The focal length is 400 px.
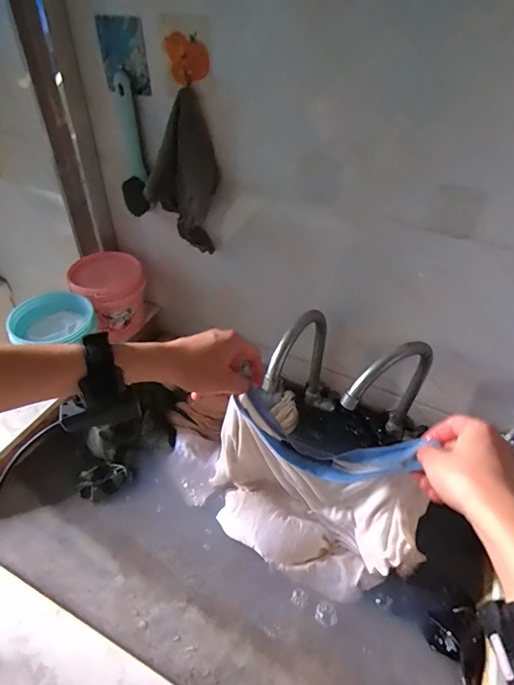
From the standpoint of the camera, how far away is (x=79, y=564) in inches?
20.50

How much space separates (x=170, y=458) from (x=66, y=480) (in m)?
0.174

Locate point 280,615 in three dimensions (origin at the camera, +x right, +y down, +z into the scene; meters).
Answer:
(0.030, 0.346, 0.506)

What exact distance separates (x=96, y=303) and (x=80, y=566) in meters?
0.386

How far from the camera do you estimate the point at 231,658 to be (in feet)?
1.502

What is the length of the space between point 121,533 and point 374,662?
36.7cm

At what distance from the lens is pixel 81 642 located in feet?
1.397

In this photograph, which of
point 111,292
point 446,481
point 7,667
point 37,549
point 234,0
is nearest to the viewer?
point 446,481

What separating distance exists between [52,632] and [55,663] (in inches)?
1.16

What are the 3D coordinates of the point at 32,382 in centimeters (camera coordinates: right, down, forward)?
(-17.5, 3.1, 31.2)

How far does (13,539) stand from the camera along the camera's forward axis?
525 millimetres

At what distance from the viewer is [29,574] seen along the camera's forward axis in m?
0.491

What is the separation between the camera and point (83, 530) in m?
0.565

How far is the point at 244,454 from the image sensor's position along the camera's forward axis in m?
0.607

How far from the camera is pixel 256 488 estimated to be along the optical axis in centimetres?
62.7

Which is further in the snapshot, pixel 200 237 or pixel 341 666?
pixel 200 237

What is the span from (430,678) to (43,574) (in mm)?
489

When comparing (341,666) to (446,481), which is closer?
(446,481)

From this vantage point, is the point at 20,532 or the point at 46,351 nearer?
the point at 46,351

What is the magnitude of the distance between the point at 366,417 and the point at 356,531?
0.205m

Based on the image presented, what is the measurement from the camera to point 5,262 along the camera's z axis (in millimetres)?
1275

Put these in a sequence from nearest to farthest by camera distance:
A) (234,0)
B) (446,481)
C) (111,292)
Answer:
1. (446,481)
2. (234,0)
3. (111,292)

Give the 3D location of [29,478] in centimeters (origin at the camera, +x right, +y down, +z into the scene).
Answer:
(-36.2, 21.6, 63.6)
